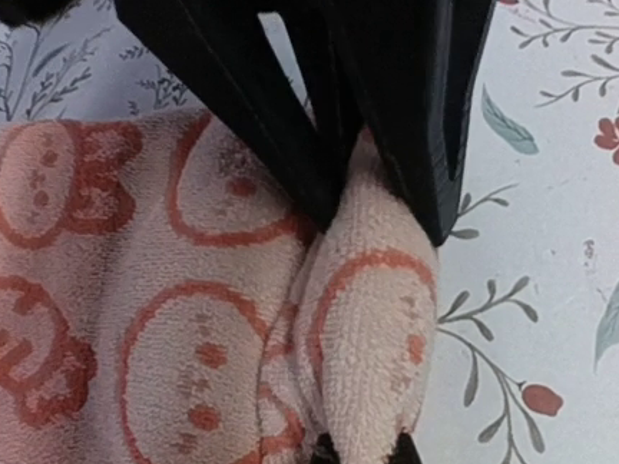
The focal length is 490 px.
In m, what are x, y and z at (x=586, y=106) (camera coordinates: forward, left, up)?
(0.139, -0.091, 0.041)

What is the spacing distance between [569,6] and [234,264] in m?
0.162

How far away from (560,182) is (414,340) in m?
0.077

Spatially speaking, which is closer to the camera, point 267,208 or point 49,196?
point 267,208

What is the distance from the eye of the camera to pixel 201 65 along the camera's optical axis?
8.9 cm

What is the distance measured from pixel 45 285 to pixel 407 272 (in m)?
0.119

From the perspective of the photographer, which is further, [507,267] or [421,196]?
[507,267]

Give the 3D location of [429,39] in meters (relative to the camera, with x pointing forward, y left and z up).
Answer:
(0.068, -0.018, 0.029)

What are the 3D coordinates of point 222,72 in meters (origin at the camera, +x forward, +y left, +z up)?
(0.088, 0.017, 0.030)

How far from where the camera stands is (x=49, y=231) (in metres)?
0.153

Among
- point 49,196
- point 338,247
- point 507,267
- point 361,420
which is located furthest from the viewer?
point 49,196

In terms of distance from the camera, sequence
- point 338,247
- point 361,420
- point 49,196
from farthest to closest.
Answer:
point 49,196
point 338,247
point 361,420

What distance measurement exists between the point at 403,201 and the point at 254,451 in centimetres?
6.6

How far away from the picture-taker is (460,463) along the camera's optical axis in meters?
0.103

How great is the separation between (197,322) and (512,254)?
85 millimetres

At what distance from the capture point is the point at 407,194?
0.096m

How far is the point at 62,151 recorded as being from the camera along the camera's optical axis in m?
0.165

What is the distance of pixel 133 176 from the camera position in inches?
6.05

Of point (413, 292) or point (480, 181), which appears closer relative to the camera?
point (413, 292)

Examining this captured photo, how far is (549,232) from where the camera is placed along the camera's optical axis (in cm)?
12.3

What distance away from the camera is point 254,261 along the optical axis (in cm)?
12.8

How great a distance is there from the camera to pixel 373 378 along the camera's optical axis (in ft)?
0.271
